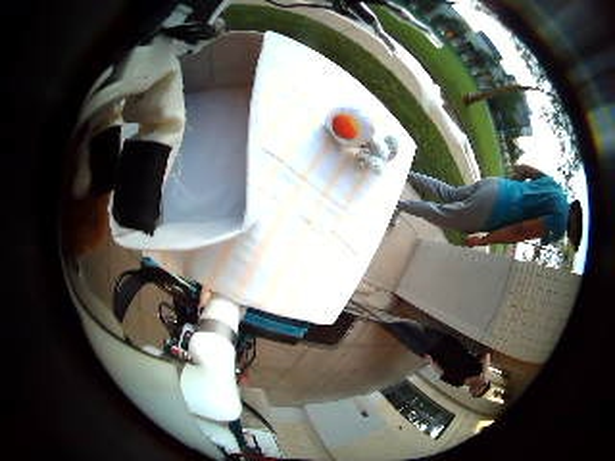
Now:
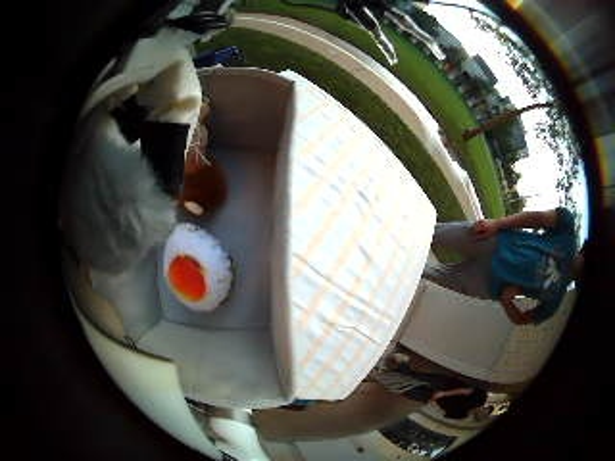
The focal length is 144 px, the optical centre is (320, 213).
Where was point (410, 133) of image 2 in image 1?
[405, 91]
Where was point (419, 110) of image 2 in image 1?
[418, 71]
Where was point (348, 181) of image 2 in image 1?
[319, 104]
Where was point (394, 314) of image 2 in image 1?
[374, 227]
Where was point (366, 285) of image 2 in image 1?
[339, 189]
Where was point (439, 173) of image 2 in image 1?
[435, 132]
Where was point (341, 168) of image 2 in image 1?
[312, 95]
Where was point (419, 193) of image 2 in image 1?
[395, 123]
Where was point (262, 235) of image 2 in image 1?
[246, 140]
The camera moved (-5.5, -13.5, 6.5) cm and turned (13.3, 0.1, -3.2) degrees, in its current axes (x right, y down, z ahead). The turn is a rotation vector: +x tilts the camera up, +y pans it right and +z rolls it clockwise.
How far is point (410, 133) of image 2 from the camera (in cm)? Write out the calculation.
Same point in image 1: (405, 91)
Lens distortion: too large to triangulate
Depth ≈ 183.0 cm
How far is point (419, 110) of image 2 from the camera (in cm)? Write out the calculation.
Same point in image 1: (418, 71)
Lens distortion: too large to triangulate
Depth ≈ 231.5 cm
